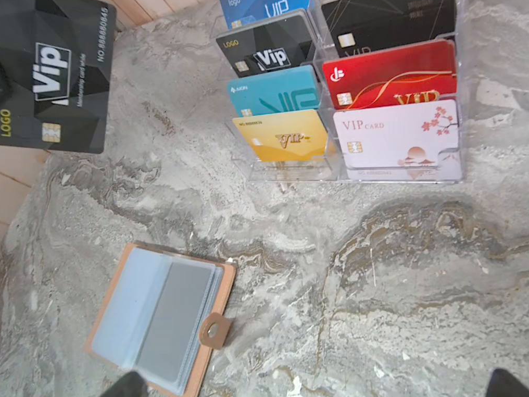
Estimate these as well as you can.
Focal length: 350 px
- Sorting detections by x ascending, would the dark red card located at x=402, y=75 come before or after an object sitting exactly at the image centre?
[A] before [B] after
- B
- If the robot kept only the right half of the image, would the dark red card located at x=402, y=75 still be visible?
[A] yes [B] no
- A
